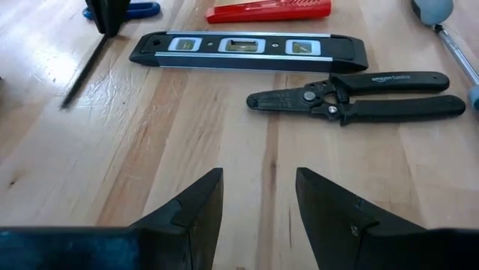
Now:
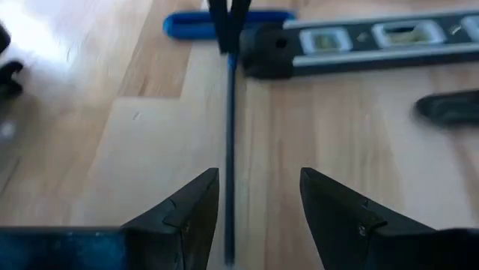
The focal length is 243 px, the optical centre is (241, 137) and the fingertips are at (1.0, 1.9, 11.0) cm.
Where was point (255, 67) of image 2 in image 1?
[134, 54]
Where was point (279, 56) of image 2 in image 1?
[151, 50]
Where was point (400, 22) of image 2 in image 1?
[240, 38]
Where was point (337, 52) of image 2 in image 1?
[188, 51]
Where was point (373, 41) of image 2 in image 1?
[217, 48]
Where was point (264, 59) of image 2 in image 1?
[141, 50]
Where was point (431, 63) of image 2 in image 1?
[254, 66]
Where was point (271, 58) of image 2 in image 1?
[146, 50]
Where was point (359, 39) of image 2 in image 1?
[207, 45]
